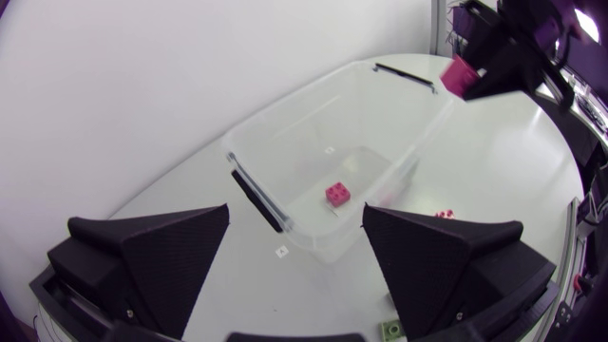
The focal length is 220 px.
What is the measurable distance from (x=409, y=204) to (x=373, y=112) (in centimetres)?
18.1

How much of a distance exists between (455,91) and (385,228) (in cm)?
15.2

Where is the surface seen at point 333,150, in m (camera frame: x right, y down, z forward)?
(0.073, -0.008, 0.399)

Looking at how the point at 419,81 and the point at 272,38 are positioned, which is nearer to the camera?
the point at 419,81

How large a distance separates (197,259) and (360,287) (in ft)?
0.897

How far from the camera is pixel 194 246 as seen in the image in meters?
0.068

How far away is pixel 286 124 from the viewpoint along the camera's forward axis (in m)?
0.310

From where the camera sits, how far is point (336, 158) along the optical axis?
1.361 feet

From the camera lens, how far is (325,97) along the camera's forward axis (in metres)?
0.334

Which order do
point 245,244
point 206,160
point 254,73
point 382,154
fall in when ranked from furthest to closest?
point 254,73
point 206,160
point 382,154
point 245,244

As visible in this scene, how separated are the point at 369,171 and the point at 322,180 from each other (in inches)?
3.64

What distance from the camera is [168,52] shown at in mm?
391

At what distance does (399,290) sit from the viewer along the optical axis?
6.5 cm

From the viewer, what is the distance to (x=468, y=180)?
32.3cm

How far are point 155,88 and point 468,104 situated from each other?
851 mm

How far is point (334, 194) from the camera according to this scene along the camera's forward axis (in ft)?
1.167

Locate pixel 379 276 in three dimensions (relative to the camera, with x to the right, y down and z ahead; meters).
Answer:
(0.123, 0.177, 0.260)

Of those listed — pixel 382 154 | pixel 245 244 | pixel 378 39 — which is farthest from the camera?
pixel 378 39

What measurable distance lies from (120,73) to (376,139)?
1.893 ft

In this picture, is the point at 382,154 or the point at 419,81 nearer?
the point at 419,81

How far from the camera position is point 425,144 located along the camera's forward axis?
0.657 ft

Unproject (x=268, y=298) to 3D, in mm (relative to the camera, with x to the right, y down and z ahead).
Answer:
(-40, 215, 269)

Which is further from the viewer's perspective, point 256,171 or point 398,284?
point 256,171
